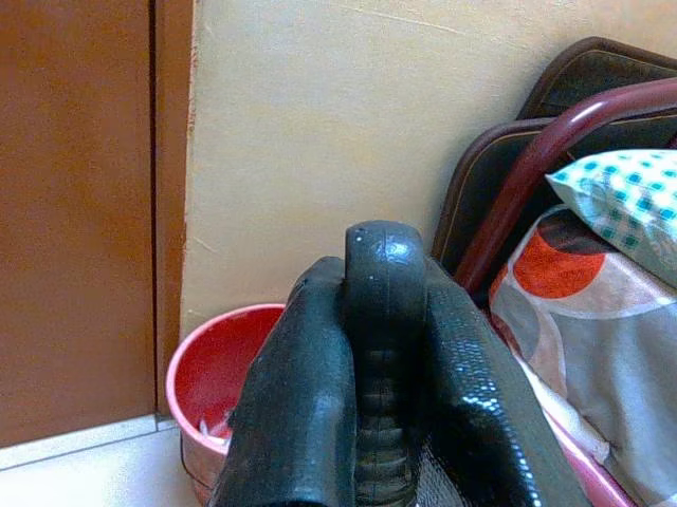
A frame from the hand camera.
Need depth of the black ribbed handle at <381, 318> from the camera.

67 mm

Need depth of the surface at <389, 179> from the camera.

676 mm

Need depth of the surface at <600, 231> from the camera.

571 mm

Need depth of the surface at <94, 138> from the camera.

493 mm

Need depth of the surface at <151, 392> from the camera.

774 mm

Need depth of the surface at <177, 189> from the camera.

556 mm

